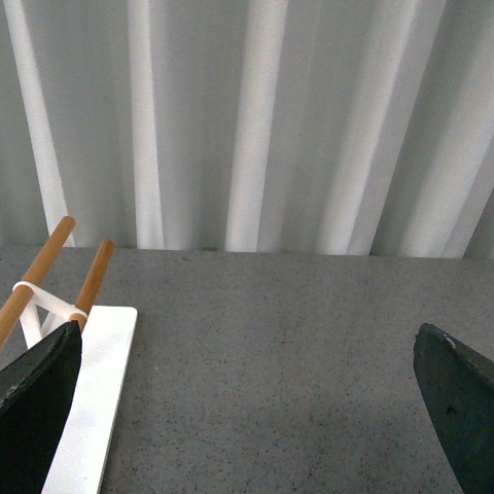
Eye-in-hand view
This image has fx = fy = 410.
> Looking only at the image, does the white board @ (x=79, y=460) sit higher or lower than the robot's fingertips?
lower
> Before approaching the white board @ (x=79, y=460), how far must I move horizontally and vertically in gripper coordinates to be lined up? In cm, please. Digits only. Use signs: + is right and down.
(-11.7, 25.8)
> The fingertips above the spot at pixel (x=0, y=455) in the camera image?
yes
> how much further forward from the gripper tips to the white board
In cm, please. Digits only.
13.6
